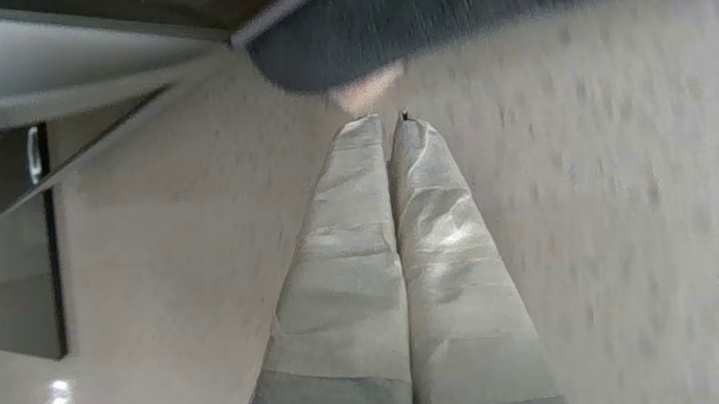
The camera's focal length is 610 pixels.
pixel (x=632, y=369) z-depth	12.5 centimetres
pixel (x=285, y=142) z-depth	20.9 centimetres
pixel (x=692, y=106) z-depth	11.1 centimetres
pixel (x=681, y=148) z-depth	11.3 centimetres
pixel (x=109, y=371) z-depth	37.4 centimetres
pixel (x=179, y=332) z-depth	29.5 centimetres
